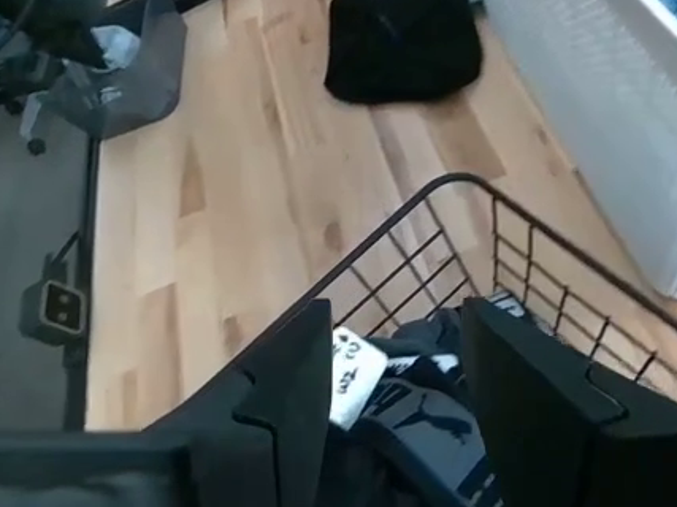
the white tag at column 357, row 357 forward distance from tips along the approach axis (cm) ... 13.7
wrist cam up-down from the gripper axis to the white tag at column 357, row 357 (cm; positive means up) ... -10.4
TCP lateral offset to the white tag at column 357, row 357 (cm; count right as positive) ... -1.0
